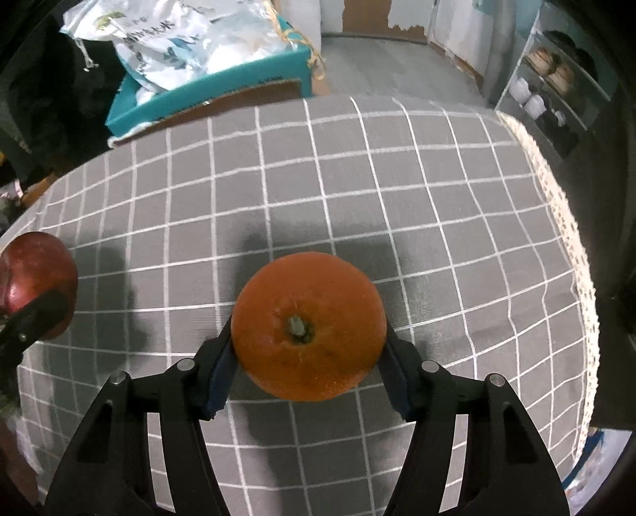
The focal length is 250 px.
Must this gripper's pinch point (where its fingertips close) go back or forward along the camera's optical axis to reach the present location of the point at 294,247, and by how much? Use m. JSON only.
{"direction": "forward", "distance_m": 0.034}

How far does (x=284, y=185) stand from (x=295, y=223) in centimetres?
3.1

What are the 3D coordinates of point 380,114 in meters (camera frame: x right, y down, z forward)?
(0.060, -0.117, 0.170)

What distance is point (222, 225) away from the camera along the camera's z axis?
0.169 m

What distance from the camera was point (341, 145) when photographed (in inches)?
6.84

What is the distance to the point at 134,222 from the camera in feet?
0.560

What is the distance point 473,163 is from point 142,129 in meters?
0.447

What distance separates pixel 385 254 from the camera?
15.8 cm

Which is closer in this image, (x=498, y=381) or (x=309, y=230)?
(x=498, y=381)

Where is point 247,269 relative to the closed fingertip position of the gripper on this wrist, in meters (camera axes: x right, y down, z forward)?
(-0.041, -0.028, 0.031)

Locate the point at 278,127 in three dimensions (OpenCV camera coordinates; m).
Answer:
(-0.023, -0.103, 0.175)

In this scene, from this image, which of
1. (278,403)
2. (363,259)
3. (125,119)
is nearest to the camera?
(278,403)

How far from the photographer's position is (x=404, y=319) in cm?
14.4

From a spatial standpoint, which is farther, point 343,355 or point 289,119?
point 289,119

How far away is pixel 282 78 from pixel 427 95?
812 mm

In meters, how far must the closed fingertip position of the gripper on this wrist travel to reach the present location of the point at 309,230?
0.066

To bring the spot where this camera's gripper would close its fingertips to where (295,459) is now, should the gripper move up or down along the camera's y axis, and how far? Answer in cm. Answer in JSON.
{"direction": "down", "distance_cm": 8.9}

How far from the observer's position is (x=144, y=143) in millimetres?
174

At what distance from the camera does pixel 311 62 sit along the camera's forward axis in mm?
293

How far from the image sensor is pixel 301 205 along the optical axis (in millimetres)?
170

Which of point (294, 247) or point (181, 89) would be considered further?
point (181, 89)

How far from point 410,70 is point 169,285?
1290 millimetres

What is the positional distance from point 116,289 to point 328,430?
191 millimetres

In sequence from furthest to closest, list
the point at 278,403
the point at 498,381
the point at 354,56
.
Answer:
the point at 354,56, the point at 278,403, the point at 498,381

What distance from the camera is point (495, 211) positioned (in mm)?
153

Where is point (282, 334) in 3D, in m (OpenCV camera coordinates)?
(-0.008, 0.024, 0.074)

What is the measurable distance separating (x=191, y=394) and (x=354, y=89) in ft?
3.317
